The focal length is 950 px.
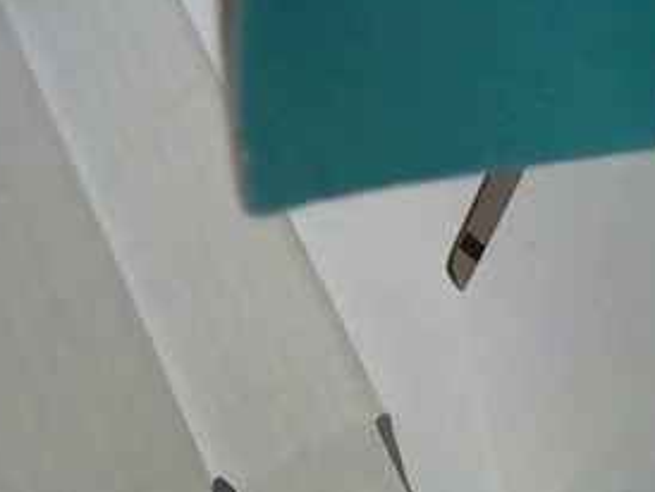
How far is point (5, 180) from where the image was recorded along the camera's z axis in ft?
0.58

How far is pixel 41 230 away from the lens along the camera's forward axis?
0.18m

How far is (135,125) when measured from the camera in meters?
0.18

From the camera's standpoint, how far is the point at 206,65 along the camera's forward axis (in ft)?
0.62

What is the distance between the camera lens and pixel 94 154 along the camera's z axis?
0.596 ft

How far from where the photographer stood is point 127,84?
187 millimetres
